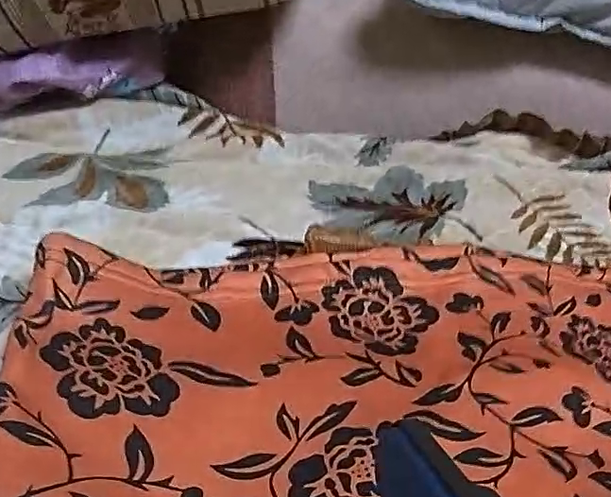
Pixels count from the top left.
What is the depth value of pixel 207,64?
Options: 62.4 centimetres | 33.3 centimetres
62.4 centimetres
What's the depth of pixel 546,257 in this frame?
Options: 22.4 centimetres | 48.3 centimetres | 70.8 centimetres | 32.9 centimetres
48.3 centimetres
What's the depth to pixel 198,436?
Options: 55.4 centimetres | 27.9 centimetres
27.9 centimetres
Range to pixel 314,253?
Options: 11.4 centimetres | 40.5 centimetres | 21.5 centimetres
40.5 centimetres
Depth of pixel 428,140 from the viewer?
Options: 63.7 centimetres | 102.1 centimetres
63.7 centimetres
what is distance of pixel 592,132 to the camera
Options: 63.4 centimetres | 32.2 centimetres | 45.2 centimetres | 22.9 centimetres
63.4 centimetres
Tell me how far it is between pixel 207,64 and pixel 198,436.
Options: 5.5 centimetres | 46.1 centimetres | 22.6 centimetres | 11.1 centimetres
46.1 centimetres
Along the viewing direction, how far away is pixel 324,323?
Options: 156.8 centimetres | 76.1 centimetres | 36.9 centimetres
36.9 centimetres
